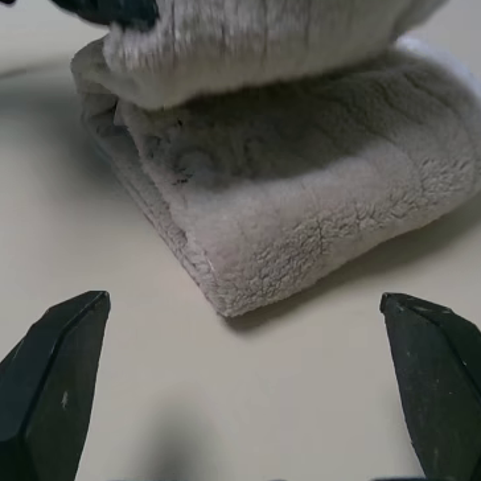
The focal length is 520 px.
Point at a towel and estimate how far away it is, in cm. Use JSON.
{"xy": [270, 184], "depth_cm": 17.3}
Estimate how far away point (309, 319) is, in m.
0.169
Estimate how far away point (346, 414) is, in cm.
14.6
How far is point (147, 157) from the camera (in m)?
0.193
